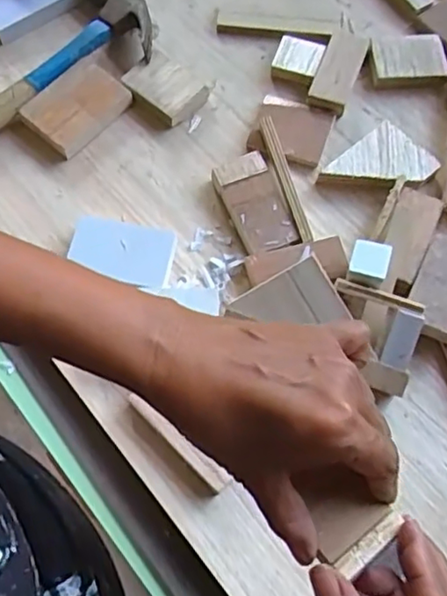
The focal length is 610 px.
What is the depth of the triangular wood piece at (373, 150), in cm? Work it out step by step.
Edges: (321, 169), (435, 173)
True size ≈ 9.5 cm
Apparent size = √((435 − 321)² + (173 − 169)²) = 114 px
Distance from the camera = focal length × true size / apparent size = 610 × 9.5 / 114 = 50.8 cm
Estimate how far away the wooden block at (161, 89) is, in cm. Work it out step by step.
Edges: (135, 65), (195, 114)
True size ≈ 7.1 cm
Apparent size = √((195 − 135)² + (114 − 65)²) = 77 px
Distance from the camera = focal length × true size / apparent size = 610 × 7.1 / 77 = 56.2 cm
